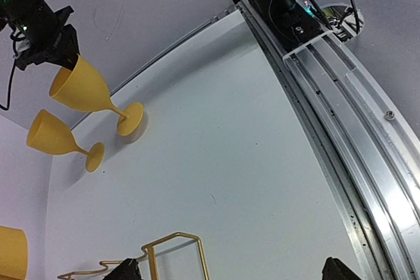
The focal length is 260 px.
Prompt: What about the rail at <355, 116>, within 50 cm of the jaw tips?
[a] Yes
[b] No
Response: [a] Yes

